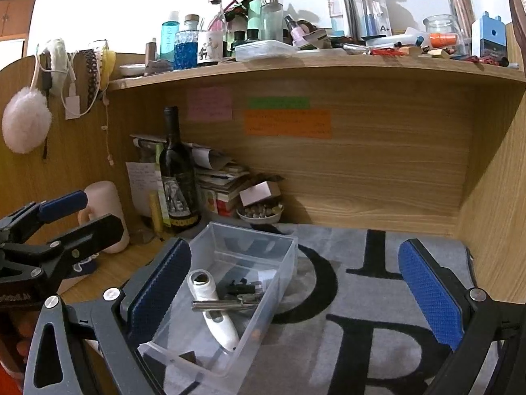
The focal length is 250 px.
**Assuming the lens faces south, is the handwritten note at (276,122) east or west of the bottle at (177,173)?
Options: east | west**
west

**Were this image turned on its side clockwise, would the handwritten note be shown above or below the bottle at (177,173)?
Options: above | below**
below

